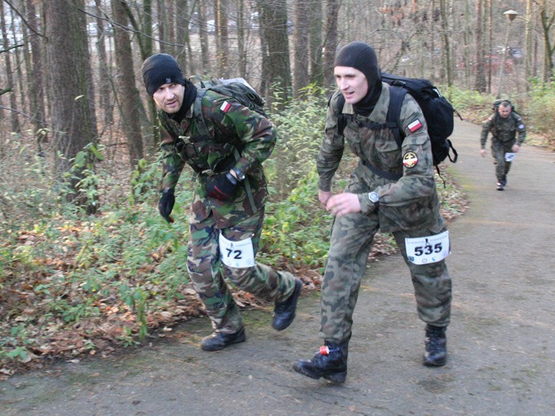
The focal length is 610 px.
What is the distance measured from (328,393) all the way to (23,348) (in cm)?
211

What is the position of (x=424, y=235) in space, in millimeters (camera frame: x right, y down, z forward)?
(932, 175, 3870)

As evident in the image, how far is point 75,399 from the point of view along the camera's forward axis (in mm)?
3759

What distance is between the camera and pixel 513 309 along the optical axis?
16.9 ft

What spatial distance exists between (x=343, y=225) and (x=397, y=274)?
8.44 ft

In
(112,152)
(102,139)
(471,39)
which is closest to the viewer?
(112,152)

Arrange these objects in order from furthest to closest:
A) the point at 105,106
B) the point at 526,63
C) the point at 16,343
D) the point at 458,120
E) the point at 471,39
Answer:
the point at 471,39 > the point at 526,63 > the point at 458,120 > the point at 105,106 > the point at 16,343

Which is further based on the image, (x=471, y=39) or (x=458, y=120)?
(x=471, y=39)

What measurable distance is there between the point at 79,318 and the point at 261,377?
5.49 feet

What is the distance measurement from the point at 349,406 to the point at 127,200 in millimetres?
3468

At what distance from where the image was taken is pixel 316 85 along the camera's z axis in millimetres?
12087

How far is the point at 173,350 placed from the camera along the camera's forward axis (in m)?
4.44

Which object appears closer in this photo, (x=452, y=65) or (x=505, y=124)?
(x=505, y=124)

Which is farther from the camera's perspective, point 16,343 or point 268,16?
point 268,16

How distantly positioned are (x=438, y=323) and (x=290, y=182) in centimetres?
411

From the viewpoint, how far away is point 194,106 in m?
4.07

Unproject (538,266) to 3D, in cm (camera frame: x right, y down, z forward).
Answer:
(279, 62, 652)

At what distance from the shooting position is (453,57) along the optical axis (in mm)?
36261

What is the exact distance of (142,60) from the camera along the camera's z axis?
45.5 feet

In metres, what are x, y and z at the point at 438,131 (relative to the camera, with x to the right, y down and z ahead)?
(0.99, -0.47, 3.74)

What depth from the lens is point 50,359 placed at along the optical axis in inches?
170

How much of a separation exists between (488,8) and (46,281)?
35.2 meters

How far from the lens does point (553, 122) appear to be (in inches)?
759
